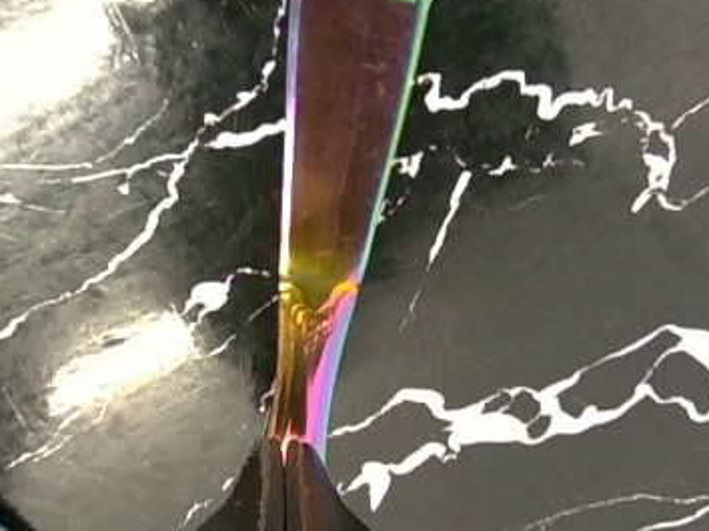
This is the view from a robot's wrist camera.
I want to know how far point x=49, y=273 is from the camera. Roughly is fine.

Estimated at 14 centimetres.

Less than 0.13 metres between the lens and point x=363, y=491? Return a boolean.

false

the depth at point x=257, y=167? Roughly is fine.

Roughly 13 centimetres.

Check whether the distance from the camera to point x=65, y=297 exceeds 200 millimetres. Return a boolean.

false

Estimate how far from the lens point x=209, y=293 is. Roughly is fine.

The depth is 14 centimetres.

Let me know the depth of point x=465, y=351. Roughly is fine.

Estimated at 15 centimetres.

